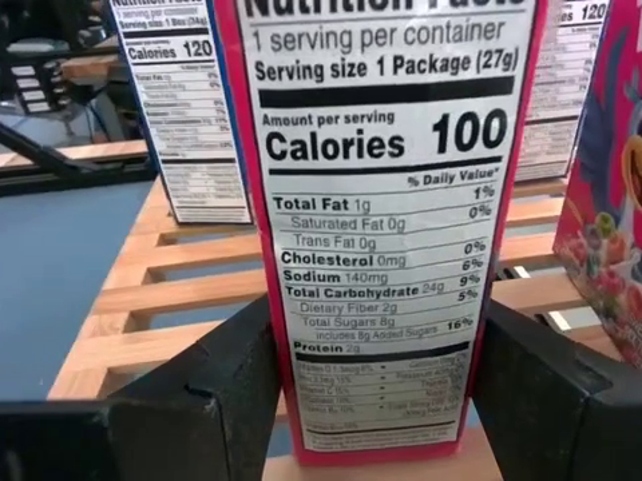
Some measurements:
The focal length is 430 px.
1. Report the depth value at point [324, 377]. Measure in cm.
9.1 cm.
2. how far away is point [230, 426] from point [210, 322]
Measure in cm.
10.5 cm.
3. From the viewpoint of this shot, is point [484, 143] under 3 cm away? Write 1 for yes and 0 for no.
0
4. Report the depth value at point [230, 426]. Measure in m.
0.066 m.
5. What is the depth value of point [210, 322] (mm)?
168 mm.
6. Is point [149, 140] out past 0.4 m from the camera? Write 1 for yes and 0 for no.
0
